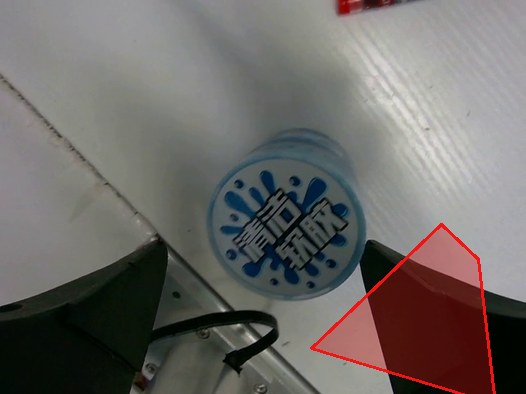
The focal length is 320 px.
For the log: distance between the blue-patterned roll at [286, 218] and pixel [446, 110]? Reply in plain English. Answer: Best guess: 10.6 cm.
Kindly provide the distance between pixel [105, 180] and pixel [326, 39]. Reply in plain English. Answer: Close to 16.2 cm.
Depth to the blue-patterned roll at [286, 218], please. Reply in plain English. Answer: The camera is 12.4 cm from the blue-patterned roll at [286, 218].
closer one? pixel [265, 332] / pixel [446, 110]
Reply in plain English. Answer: Pretty sure it's pixel [446, 110].
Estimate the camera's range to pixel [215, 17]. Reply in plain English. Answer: Maybe 16.9 cm.
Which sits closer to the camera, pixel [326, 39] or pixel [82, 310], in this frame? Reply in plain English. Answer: That's pixel [82, 310].
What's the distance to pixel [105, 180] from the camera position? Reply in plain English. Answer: It's roughly 21.4 cm from the lens.
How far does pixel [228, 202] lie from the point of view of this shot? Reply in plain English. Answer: About 12.6 cm from the camera.
